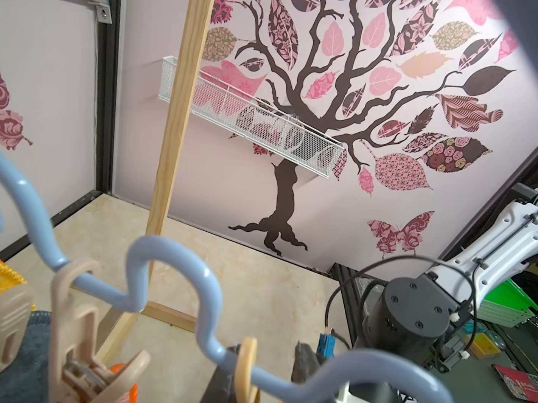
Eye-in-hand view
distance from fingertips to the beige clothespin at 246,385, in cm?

Right now, the beige clothespin at 246,385 is 2.3 cm from the gripper tips.

